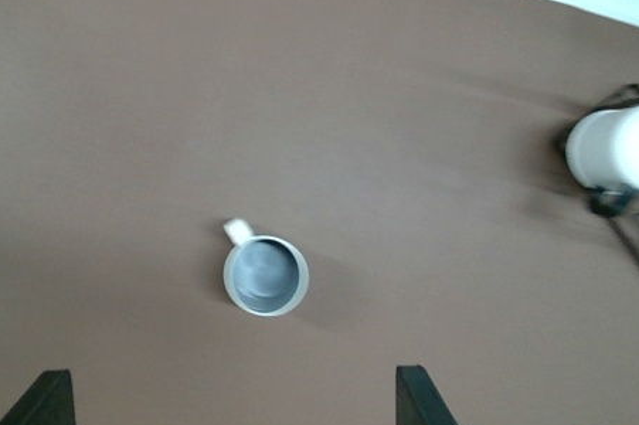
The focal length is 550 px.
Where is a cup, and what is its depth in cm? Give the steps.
Position in the image: (267, 276)
Edge pixels: (224, 267), (306, 267)
Apparent size = 306 - 224 = 82 px
Real size: about 9.4 cm
Distance = focal length * real size / apparent size = 550 * 9.4 / 82 = 63.0 cm
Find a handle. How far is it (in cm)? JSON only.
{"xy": [238, 231], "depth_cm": 65.4}
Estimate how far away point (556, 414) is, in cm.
65.1
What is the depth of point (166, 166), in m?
0.67
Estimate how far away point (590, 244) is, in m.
0.67
